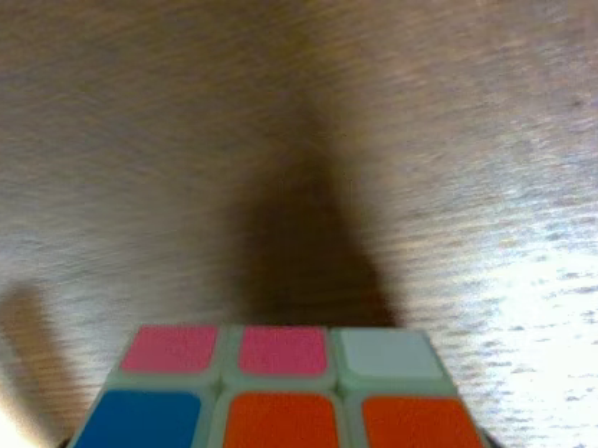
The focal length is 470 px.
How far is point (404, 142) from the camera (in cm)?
8.7
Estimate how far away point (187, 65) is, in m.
0.087
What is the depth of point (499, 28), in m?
0.077
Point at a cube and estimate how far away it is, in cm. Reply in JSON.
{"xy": [279, 438], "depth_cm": 6.3}
